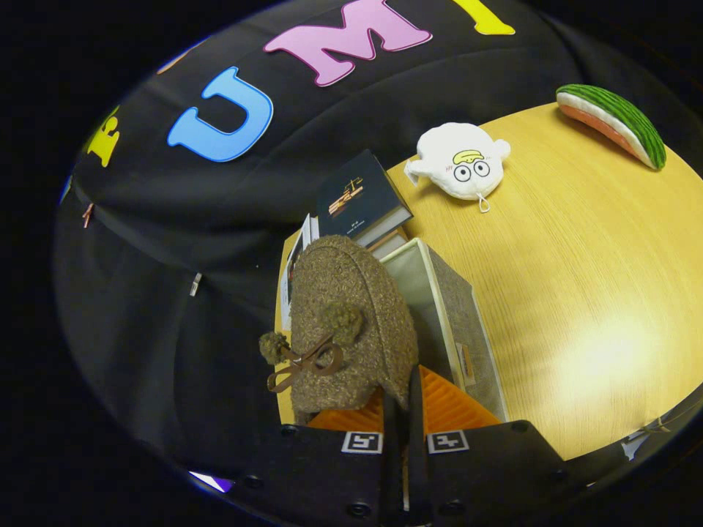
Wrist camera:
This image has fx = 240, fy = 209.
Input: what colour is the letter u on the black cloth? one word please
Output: blue
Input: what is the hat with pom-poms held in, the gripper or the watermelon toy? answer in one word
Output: gripper
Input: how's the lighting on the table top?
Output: it's brightly lit, with a strong glare spot on the right side of the table.
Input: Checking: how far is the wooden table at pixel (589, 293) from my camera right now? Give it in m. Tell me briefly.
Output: Depth: 0.193 metres.
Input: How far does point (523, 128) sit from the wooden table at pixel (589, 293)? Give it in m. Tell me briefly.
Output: Straight line: 0.488 metres.
